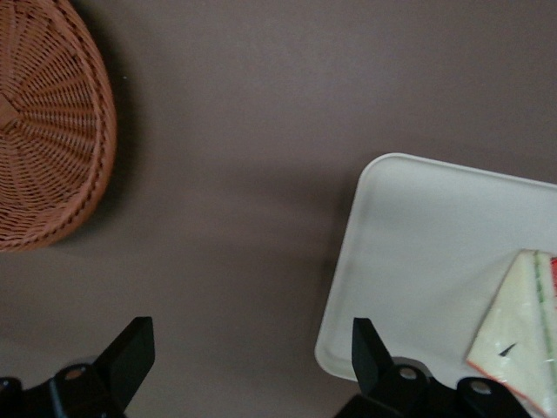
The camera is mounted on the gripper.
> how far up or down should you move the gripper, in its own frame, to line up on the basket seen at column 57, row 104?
13.3 cm up.
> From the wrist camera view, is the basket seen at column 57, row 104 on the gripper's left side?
Yes.
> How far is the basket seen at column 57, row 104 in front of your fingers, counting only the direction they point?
21.2 cm.
